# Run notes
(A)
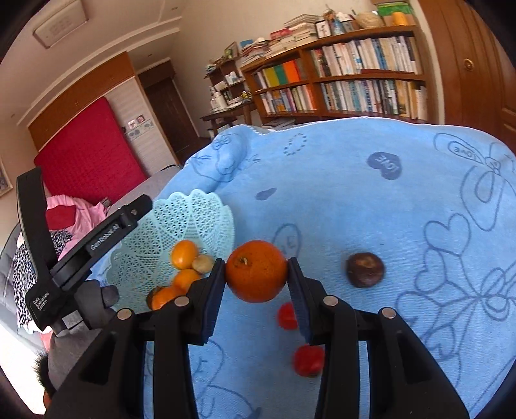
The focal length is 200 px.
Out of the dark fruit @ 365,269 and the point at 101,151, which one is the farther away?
point at 101,151
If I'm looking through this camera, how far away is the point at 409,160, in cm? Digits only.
26
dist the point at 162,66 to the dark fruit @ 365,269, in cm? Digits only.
569
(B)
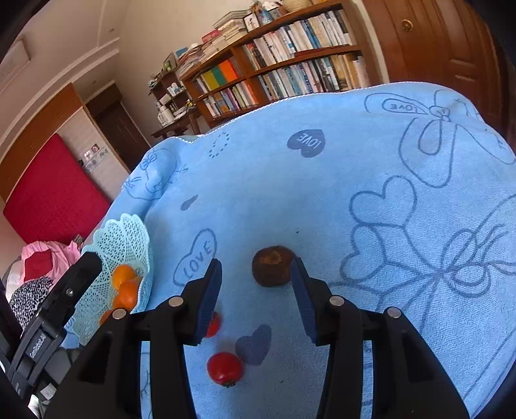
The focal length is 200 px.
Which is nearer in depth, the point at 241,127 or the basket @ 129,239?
basket @ 129,239
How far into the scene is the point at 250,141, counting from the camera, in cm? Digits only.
36
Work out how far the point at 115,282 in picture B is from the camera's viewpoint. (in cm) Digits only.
21
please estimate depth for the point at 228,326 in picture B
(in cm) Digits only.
16
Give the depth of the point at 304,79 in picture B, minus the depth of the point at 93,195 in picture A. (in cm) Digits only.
-138
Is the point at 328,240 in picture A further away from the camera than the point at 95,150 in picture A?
No.
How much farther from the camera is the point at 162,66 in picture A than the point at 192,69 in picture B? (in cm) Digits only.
231
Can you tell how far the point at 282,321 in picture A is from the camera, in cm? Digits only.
16
